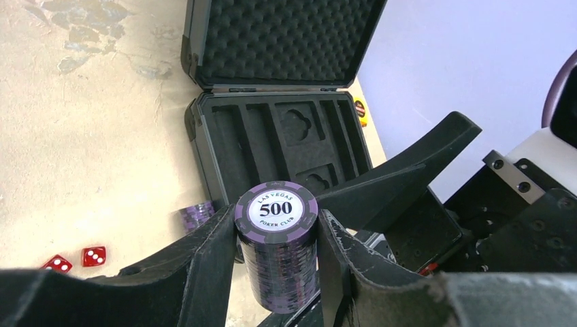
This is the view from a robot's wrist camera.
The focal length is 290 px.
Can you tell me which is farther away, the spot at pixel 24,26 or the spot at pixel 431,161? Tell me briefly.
The farther one is the spot at pixel 24,26.
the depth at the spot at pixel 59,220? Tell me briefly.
27.3 centimeters, roughly.
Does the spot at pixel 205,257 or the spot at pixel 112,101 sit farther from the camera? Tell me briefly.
The spot at pixel 112,101 lies farther out.
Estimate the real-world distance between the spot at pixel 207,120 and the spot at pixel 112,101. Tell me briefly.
Estimated: 10.4 centimeters.
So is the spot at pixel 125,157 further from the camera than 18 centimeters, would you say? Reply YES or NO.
YES
